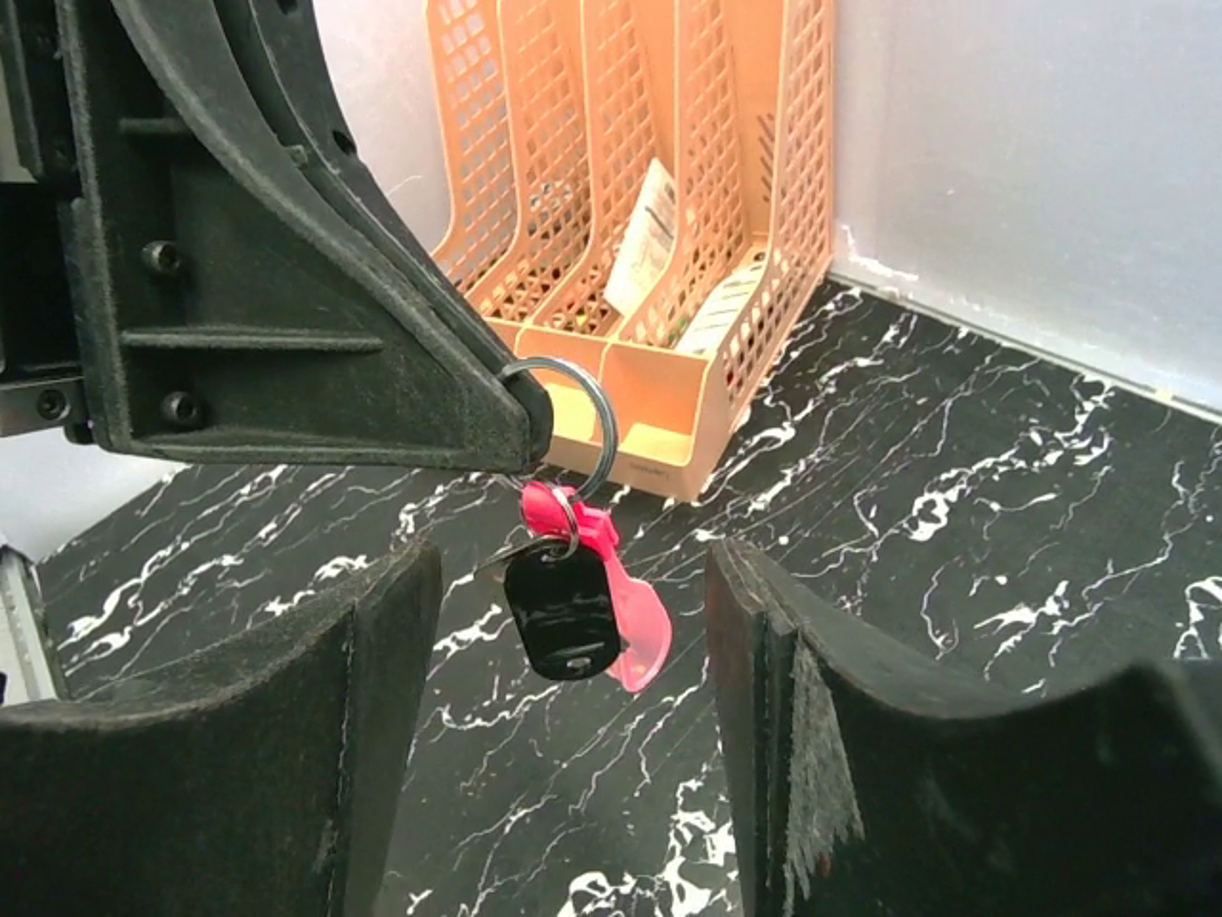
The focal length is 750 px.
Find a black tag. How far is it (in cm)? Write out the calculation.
Position in the image: (558, 597)
Opposite edges: (517, 621), (612, 600)
Size in the image = sqrt((612 - 517)**2 + (621 - 600)**2) = 97 px
Actual size ~ 2.1 cm
Depth = focal length * actual size / size in the image = 750 * 2.1 / 97 = 16.2 cm
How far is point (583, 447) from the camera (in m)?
0.573
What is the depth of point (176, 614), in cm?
59.7
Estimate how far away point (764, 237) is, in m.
0.731
